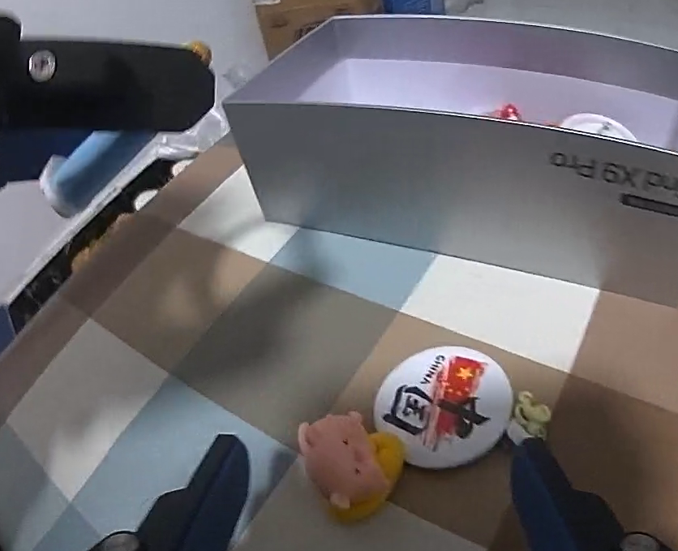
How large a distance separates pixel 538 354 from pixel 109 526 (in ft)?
0.509

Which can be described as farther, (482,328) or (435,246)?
(435,246)

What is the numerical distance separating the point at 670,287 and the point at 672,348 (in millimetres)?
22

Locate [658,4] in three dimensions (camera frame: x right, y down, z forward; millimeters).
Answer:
(1186, -1083, 1428)

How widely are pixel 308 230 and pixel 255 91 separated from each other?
0.215 feet

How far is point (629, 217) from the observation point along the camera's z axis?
0.452ft

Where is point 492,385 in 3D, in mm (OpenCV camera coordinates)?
(45, 32, 141)

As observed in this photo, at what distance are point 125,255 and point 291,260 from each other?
3.68 inches

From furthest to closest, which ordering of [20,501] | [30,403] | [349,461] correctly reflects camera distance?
[30,403]
[20,501]
[349,461]

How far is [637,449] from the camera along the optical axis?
0.121 m

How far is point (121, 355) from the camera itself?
0.192 m

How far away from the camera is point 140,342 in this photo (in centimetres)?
19.4

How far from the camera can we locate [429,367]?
0.504 feet

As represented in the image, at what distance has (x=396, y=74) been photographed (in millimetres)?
247

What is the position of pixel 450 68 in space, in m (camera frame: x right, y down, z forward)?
(0.053, -0.104, 0.230)

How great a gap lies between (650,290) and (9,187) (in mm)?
997

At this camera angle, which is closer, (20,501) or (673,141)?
(20,501)

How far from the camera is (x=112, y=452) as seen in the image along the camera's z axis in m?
0.160

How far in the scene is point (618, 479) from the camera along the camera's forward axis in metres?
0.117

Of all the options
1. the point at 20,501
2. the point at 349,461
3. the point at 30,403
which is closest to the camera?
the point at 349,461

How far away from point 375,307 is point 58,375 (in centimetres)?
14.1

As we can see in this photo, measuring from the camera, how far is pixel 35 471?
160 millimetres

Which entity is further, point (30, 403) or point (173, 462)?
point (30, 403)
